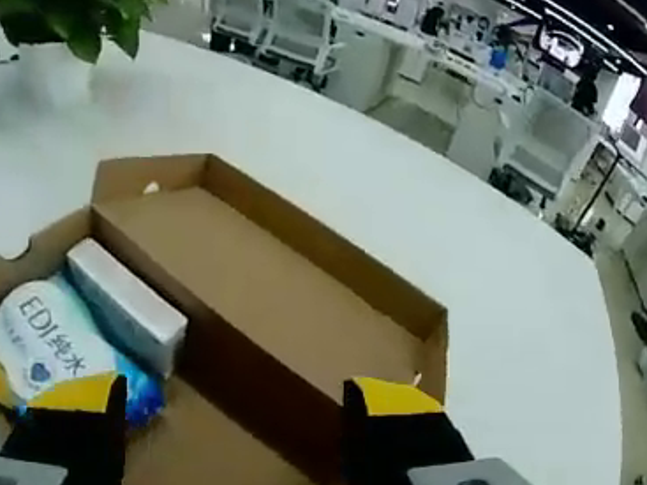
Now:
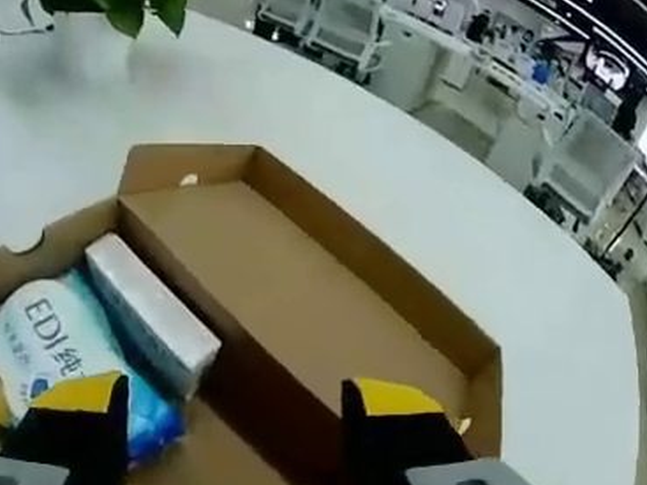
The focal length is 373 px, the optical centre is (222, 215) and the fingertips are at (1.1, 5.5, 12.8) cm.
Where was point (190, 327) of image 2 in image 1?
[165, 313]
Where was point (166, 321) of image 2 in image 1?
[143, 309]
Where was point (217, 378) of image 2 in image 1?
[190, 353]
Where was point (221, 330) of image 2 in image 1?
[192, 314]
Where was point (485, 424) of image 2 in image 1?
[433, 374]
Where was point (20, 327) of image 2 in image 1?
[16, 322]
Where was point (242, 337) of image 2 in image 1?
[213, 319]
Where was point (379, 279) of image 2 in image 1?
[330, 261]
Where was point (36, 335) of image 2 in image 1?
[30, 327]
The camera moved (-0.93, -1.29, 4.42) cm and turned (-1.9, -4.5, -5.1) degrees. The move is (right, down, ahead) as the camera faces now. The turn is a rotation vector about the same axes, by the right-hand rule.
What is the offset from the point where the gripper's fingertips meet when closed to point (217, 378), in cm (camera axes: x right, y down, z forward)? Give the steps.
Match in image 1: (190, 353)
Lens distortion: small
Without the rotation = (190, 353) rotated by (1.9, 4.5, 5.1) degrees = (208, 336)
Shift in y = 336 - 378 = -42 px
Pixels from centre = 336 - 215 = 121 px
Depth = (focal length * move down - pixels from centre * move ahead) / shift = (373 * (-1.29) - 121 * 4.42) / (-42) = (-481.17 - 534.82) / (-42) = -1015.99 / (-42) = 24.2 cm
Right of the camera ≈ -0.3 cm
Down from the camera ≈ 11.4 cm
From the fingertips = (right, down, depth) - fingertips = (-0.3, 11.4, 24.2) - (1.1, 5.5, 12.8) = (-1.4, 5.9, 11.4) cm
Is that point where the fingertips would close? no
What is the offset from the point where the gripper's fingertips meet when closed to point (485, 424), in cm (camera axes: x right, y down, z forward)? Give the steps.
Match in image 1: (433, 374)
Lens distortion: too large to triangulate
Depth by eye ≈ 16.5 cm
Right of the camera ≈ 16.7 cm
Down from the camera ≈ 13.3 cm
From the fingertips = (right, down, depth) - fingertips = (16.7, 13.3, 16.5) - (1.1, 5.5, 12.8) = (15.6, 7.8, 3.7) cm
Is that point where the fingertips would close? no
